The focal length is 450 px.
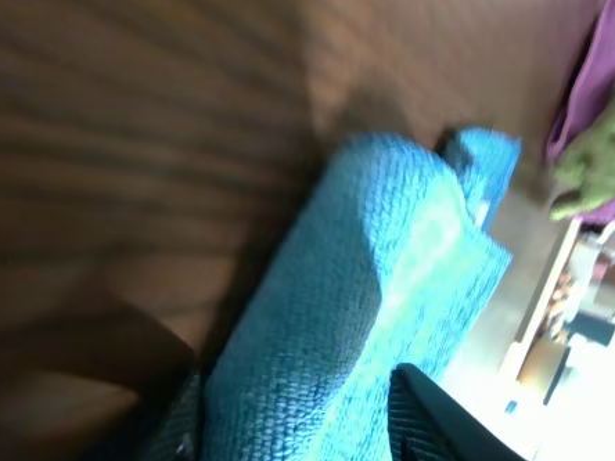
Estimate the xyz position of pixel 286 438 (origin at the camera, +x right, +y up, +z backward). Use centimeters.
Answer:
(-0.4, -4.2, -9.1)

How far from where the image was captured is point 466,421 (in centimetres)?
6.7

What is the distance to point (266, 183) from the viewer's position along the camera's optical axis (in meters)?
0.094

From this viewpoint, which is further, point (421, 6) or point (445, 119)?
point (445, 119)

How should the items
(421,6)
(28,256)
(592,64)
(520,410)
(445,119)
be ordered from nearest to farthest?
1. (28,256)
2. (421,6)
3. (445,119)
4. (592,64)
5. (520,410)

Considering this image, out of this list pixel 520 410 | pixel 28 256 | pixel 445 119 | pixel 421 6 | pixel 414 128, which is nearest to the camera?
pixel 28 256

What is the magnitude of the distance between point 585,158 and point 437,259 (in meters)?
0.268

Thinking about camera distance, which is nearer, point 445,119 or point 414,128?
point 414,128

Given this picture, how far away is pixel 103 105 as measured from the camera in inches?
2.35

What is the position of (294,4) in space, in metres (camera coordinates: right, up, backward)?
(-0.003, 0.042, -0.082)

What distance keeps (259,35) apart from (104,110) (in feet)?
0.105

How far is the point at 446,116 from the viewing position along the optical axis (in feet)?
0.539

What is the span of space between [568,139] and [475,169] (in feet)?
0.780

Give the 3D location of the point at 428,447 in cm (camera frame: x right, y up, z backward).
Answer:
(1.6, -3.0, -6.2)

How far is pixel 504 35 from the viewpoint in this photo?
18.6cm

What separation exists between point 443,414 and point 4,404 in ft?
0.214

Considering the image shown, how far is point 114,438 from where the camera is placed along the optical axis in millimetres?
64

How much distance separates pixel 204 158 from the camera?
7.8cm

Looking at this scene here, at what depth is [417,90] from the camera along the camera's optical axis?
0.138 metres

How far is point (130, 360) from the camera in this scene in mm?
80

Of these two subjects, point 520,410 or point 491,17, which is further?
point 520,410

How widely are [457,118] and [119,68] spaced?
143 millimetres

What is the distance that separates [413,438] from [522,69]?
0.710 ft
